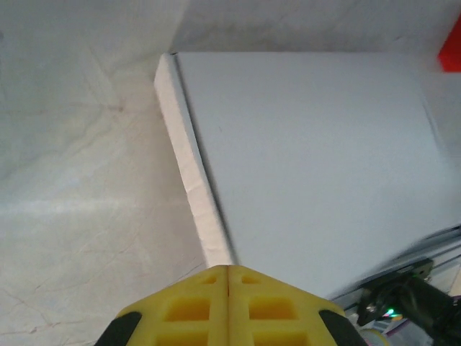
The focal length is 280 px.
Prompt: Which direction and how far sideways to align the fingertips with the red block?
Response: Right 23 centimeters.

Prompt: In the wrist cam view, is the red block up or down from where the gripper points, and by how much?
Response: Up 6 centimeters.

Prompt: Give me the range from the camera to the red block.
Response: 29 centimeters.

